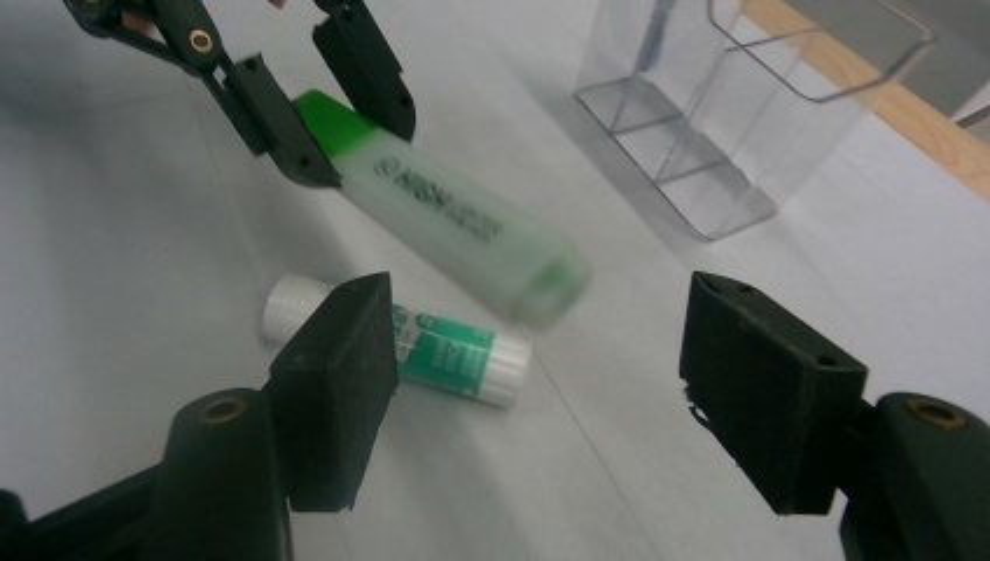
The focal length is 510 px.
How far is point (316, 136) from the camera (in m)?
0.151
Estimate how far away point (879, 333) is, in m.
0.236
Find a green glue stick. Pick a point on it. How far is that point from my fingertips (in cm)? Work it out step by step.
Where the fingertips would meet: pixel (533, 319), depth ~ 11.2 cm
Green glue stick: pixel (517, 262), depth ~ 11.9 cm
Forward = object depth - fingertip depth = 11.9 - 11.2 = 0.7 cm
Right of the fingertips ~ -0.3 cm
Down from the fingertips ~ -1.3 cm
Straight-line distance = sqrt(forward**2 + right**2 + down**2) = sqrt(0.7**2 + (-0.3)**2 + (-1.3)**2) = 1.5 cm
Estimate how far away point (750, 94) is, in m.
0.201
